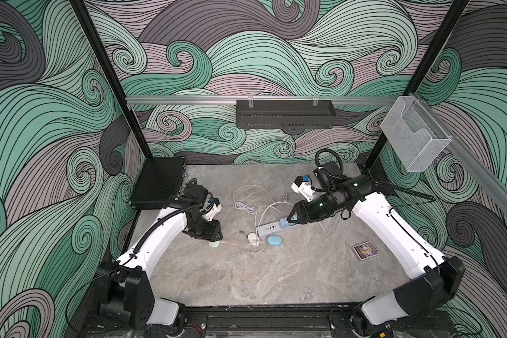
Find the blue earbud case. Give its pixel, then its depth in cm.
(273, 240), 93.6 cm
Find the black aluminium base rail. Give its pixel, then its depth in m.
(338, 322), 0.746 m
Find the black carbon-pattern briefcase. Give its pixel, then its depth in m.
(159, 182), 1.090 m
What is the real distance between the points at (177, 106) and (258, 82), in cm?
37.8
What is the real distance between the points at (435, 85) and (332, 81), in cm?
36.1
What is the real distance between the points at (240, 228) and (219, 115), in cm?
52.5
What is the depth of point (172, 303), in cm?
64.2
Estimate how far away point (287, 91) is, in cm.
96.0
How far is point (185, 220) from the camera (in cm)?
58.1
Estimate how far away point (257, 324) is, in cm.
76.4
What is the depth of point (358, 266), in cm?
88.4
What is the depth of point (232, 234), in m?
0.979
